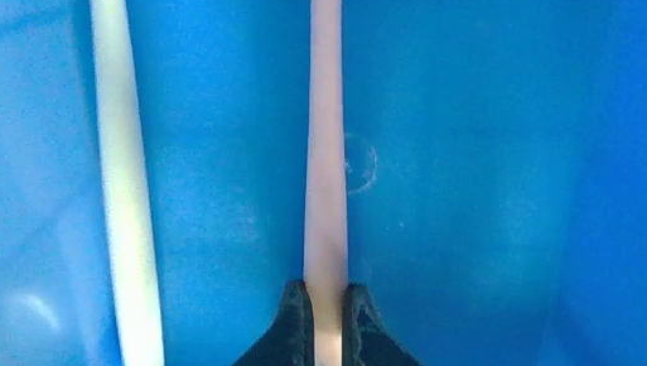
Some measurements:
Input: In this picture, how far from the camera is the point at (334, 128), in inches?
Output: 6 inches
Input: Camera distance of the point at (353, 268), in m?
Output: 0.16 metres
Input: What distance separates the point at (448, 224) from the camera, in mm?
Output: 155 millimetres
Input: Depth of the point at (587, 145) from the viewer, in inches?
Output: 6 inches
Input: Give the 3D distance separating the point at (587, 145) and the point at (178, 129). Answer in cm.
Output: 11 centimetres
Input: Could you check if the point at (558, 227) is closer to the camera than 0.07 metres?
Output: no
